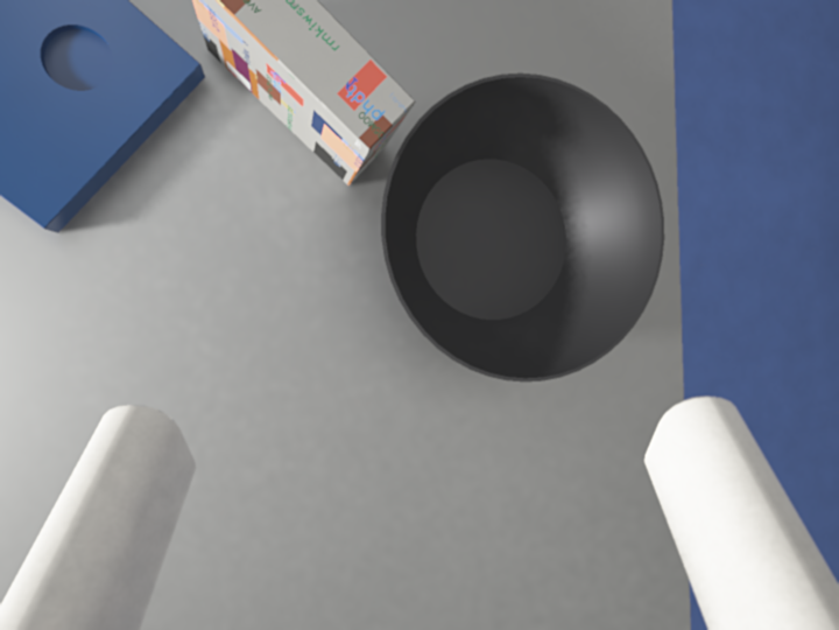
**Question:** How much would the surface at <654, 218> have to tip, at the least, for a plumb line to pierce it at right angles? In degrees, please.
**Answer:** 78°

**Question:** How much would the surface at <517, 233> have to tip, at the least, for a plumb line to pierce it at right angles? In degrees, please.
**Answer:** 0°

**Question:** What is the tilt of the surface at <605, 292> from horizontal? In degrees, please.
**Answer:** 61°

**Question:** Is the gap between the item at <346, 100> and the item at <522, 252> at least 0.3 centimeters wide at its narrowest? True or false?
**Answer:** true

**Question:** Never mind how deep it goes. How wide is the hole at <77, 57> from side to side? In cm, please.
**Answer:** 3.1 centimeters

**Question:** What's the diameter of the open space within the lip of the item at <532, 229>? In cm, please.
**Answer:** 14.9 centimeters

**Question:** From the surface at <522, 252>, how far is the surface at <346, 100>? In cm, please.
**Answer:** 14.4 centimeters

